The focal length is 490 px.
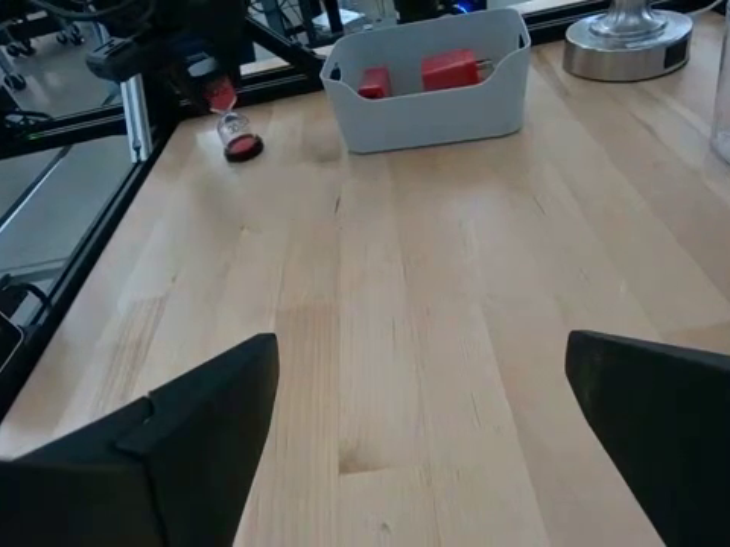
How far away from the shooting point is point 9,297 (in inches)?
15.32

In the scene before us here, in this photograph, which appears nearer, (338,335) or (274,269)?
(338,335)

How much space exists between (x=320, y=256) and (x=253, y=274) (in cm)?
5.5

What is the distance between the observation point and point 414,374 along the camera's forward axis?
0.292m

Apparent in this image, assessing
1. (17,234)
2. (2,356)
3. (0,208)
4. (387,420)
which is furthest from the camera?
(0,208)

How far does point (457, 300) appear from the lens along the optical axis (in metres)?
0.329

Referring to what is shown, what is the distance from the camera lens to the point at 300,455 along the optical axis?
0.885ft

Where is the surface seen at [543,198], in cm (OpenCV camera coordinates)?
(14.4, -6.0, 39.1)

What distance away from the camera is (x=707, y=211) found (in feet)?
1.110

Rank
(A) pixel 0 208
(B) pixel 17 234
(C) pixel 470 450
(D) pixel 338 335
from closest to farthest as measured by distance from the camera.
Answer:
(C) pixel 470 450 → (D) pixel 338 335 → (B) pixel 17 234 → (A) pixel 0 208

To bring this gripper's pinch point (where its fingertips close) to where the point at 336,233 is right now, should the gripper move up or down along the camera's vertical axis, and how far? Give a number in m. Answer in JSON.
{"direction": "up", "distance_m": 0.052}

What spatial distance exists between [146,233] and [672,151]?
0.479m

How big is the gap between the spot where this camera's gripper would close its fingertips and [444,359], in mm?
192

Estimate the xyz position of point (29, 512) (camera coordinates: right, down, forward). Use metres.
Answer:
(-0.028, 0.020, 0.042)

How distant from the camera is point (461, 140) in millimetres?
475

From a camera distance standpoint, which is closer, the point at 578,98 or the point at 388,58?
the point at 578,98

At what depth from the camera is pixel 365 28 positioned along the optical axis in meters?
0.564

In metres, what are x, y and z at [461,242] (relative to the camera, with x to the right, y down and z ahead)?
(0.074, -0.024, 0.373)

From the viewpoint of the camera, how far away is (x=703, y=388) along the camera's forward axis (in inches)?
2.72

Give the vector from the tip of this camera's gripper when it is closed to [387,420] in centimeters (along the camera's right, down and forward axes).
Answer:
(-0.2, 6.3, 16.5)

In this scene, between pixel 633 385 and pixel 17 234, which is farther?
pixel 17 234

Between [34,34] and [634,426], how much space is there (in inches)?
217.45

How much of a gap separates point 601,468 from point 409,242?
0.690 feet

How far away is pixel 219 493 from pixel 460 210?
351mm

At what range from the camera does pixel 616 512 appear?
0.213 meters

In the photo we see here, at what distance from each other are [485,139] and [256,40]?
1.113 feet

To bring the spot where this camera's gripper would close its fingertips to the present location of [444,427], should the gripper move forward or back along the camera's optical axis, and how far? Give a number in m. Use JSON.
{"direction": "forward", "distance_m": 0.153}
